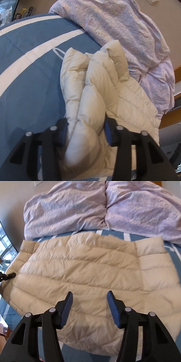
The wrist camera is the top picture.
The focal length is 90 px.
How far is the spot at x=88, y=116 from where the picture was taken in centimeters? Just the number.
7.9
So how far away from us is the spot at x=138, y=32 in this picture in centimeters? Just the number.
28.6
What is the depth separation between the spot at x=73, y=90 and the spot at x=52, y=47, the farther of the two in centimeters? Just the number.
6.4
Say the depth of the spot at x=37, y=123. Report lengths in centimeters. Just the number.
9.9
